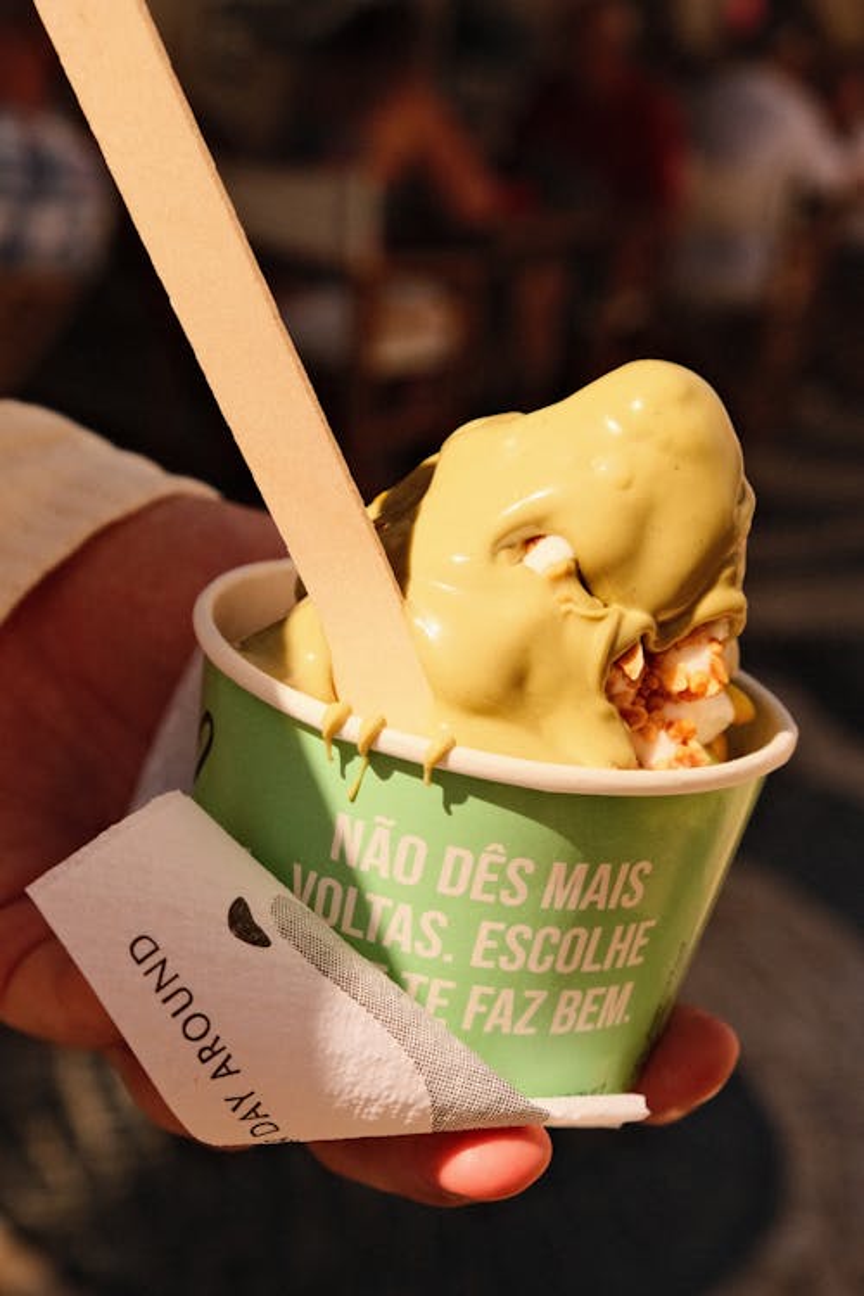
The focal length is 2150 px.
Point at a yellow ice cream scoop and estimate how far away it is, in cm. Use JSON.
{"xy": [559, 560], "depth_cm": 32.4}
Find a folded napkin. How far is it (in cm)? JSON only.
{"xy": [263, 999], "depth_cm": 32.2}
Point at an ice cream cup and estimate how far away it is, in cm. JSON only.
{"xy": [481, 857], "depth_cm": 31.7}
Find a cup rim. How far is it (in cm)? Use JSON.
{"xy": [462, 761], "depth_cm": 31.0}
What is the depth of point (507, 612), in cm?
32.1
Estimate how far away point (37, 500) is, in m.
0.410
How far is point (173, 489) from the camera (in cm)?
43.0
